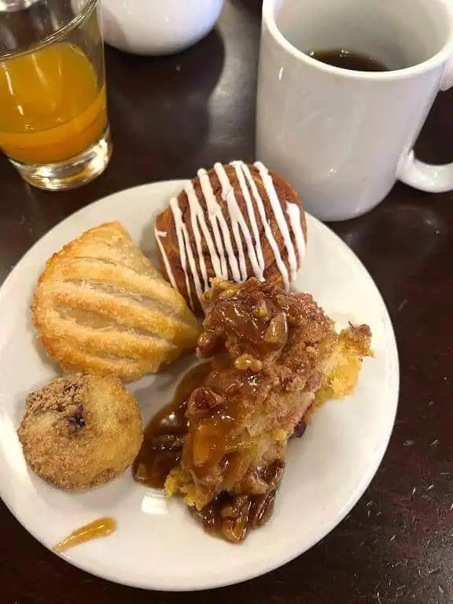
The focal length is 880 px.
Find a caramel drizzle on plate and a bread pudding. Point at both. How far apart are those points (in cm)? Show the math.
Caramel drizzle on plate: pixel (87, 533), depth ≈ 37.0 cm
Bread pudding: pixel (255, 398), depth ≈ 37.3 cm
Difference across the image ≈ 9.0 cm
Depth difference = 37.3 - 37.0 = 0.3 cm
Distance = √(difference across the image² + depth difference²) = √(9.0² + 0.3²) = 9.0 cm
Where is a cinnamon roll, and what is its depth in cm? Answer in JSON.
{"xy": [232, 230], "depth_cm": 41.7}
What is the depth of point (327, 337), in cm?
39.0
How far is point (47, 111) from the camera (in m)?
0.445
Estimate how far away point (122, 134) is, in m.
0.517
